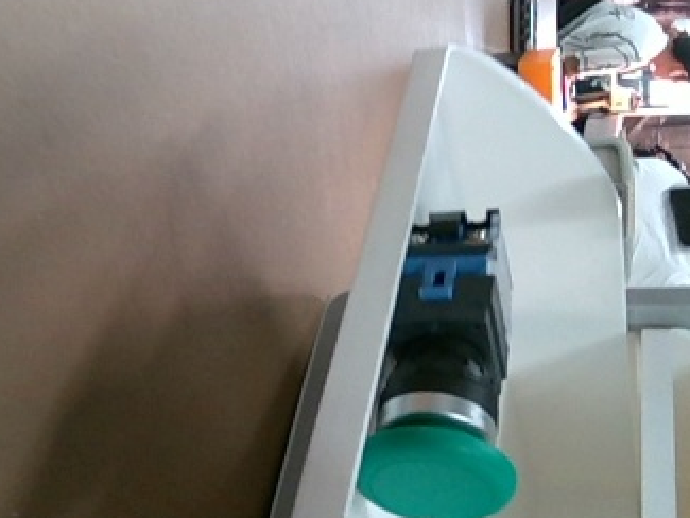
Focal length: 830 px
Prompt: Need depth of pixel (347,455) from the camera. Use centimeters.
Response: 15.1 cm, roughly.

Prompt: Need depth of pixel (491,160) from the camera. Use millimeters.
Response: Around 296 mm.

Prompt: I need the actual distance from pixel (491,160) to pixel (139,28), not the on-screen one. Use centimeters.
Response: About 13.0 cm, straight-line.

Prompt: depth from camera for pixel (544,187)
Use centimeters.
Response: Depth: 31.6 cm.

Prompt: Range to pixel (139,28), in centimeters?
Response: I'd estimate 24.6 cm.

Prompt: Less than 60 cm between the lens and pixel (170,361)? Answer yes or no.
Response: yes

